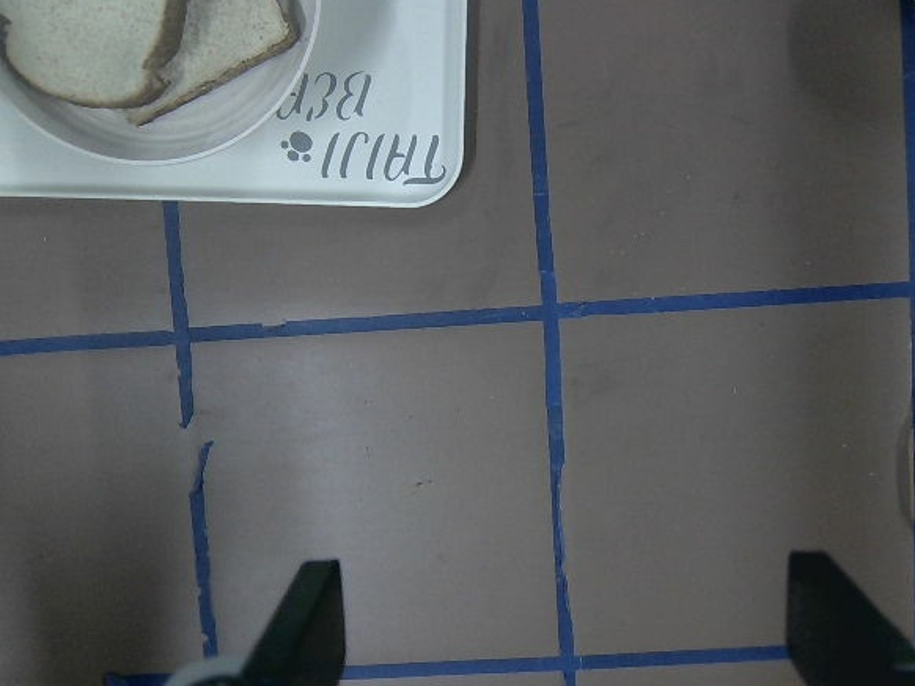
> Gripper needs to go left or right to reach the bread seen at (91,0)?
Going by the photo, left.
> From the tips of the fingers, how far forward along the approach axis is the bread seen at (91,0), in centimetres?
29.7 centimetres forward.
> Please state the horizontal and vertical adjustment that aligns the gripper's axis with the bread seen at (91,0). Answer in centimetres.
It's 25.9 centimetres left and 20.9 centimetres up.
